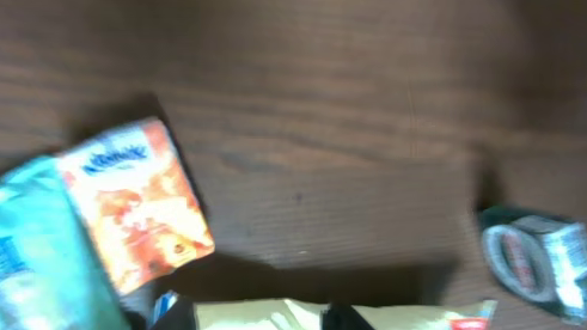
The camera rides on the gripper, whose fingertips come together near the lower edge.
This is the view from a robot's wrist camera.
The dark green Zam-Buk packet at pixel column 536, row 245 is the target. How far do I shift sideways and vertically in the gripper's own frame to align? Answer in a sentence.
To center the dark green Zam-Buk packet at pixel column 536, row 245 on the tool axis, the gripper moves 17.4cm to the right and 6.8cm down.
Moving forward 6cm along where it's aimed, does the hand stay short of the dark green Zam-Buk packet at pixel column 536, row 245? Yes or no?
yes
